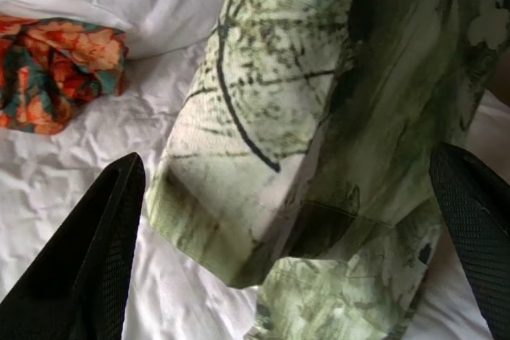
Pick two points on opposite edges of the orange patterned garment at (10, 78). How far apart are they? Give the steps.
Real size ~ 20.8 cm
Opposite edges: (5, 127), (17, 17)
Size in the image = sqrt((17 - 5)**2 + (127 - 17)**2) = 111 px
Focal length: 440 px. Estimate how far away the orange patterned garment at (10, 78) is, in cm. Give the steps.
Depth = focal length * real size / size in the image = 440 * 20.8 / 111 = 82.5 cm
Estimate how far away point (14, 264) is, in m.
0.633
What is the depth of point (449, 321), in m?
0.547
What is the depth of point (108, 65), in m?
0.796
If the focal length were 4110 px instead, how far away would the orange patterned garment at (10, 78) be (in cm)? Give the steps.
Depth = focal length * real size / size in the image = 4110 * 20.8 / 111 = 770.2 cm
